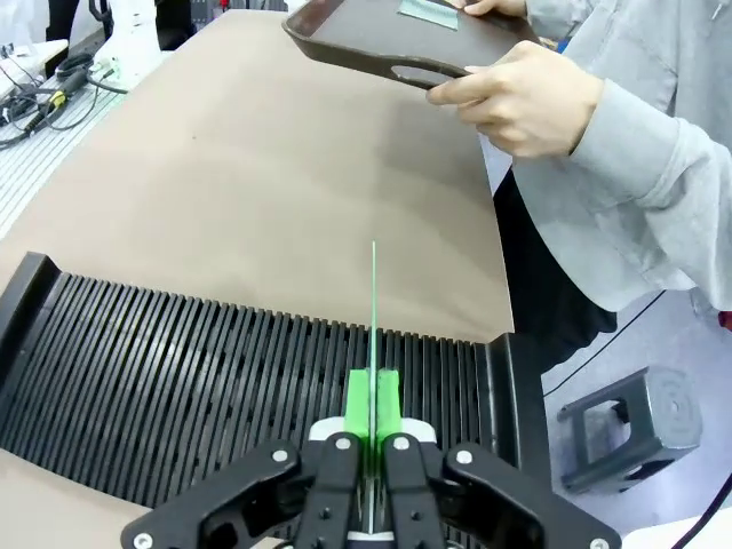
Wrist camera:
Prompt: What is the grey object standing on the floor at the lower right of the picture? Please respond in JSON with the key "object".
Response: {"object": "stool"}

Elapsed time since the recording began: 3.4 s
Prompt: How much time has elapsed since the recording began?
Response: 3.4 s

Prompt: How far does the rack at pixel (173, 366) sit from point (106, 471), in inches? Answer in JSON.
Response: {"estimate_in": 4.0}

Prompt: how much further is point (636, 343) than the rack at pixel (173, 366) from the cam
In inches, please. Answer in JSON.
Response: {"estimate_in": 50.5}

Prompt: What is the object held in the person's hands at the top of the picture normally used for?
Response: Carrying or serving items

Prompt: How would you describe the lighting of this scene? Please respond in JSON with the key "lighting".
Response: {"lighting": "bright"}

